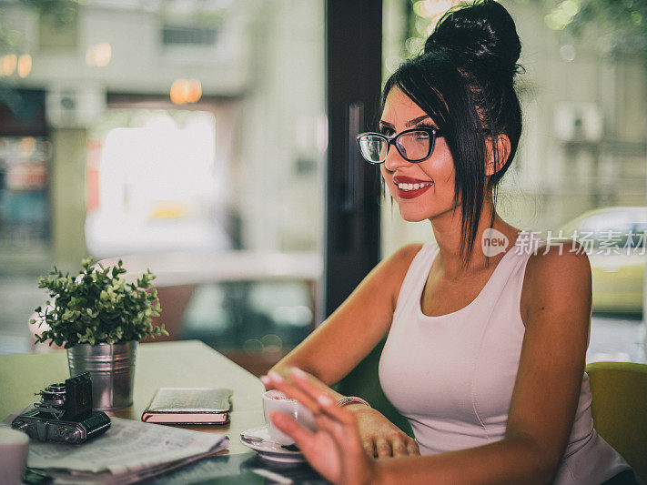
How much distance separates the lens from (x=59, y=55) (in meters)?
3.17

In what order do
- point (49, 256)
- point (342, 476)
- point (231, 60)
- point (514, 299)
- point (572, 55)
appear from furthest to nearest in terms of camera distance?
point (231, 60) > point (49, 256) > point (572, 55) > point (514, 299) > point (342, 476)

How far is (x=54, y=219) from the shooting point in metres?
3.30

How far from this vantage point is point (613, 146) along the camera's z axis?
8.96 feet

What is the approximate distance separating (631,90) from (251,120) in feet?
7.17

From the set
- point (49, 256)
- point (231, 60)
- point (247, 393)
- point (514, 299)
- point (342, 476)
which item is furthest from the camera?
point (231, 60)

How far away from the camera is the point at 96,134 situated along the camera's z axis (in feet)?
11.2

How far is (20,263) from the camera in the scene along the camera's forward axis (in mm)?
3005

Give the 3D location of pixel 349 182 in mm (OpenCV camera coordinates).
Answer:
(102, -232, 2503)

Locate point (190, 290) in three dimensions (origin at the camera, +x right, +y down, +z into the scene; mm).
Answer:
(-681, 247, 3312)

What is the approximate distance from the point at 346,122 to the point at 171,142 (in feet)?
4.96

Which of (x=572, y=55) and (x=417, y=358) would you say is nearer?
(x=417, y=358)

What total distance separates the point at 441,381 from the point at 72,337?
2.62 ft

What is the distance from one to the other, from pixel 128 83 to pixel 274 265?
4.26 ft

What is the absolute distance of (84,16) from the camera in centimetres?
307

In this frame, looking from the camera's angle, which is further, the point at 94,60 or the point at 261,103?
the point at 261,103

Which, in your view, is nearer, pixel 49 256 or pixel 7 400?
pixel 7 400

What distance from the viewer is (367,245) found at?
2.55 m

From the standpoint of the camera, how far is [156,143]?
11.7ft

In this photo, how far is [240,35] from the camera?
374 cm

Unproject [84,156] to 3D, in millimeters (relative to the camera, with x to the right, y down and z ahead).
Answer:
(-1248, -446, 3365)

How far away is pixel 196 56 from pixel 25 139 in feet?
3.49

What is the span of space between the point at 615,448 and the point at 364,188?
4.42 feet
